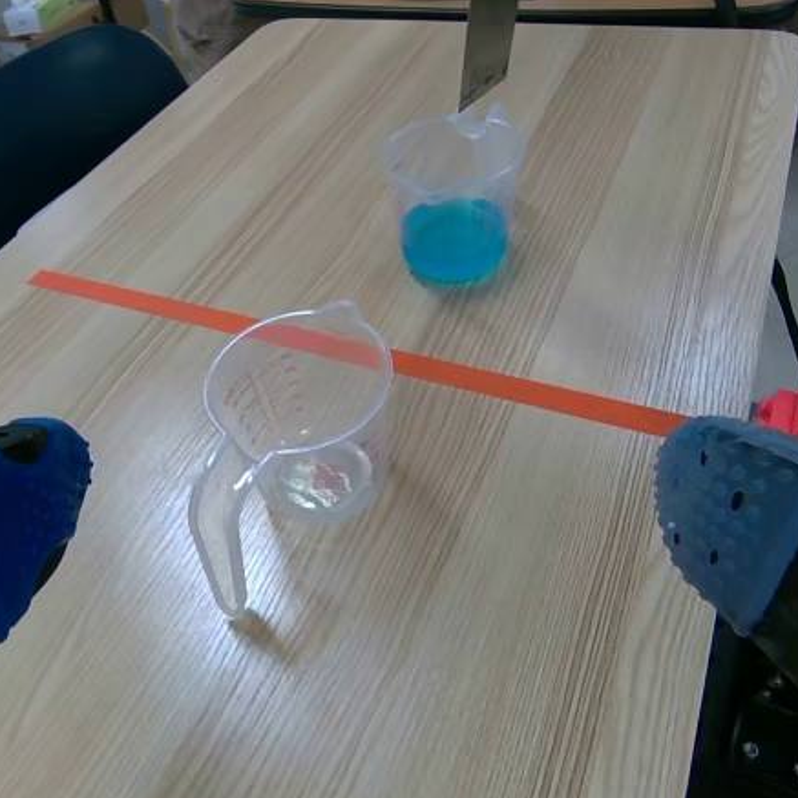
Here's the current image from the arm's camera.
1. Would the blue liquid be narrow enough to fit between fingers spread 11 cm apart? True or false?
True
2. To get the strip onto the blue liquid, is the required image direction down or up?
Up
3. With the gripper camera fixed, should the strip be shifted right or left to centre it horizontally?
Left
